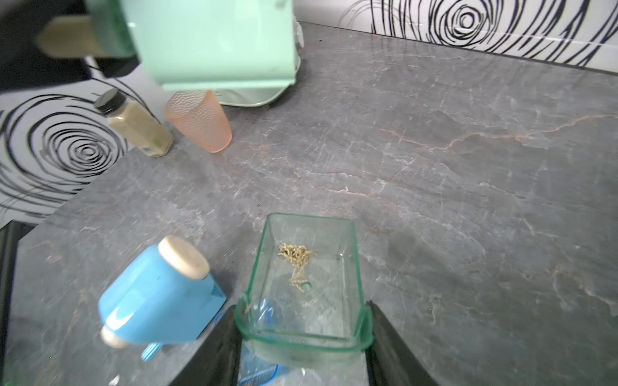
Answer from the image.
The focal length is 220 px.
the bottle physical width: 5.7 cm.
farther from lens, the pink cup or the bottle: The bottle.
Euclidean the pink cup near x=200, y=121–the bottle near x=136, y=124: 13.3 cm.
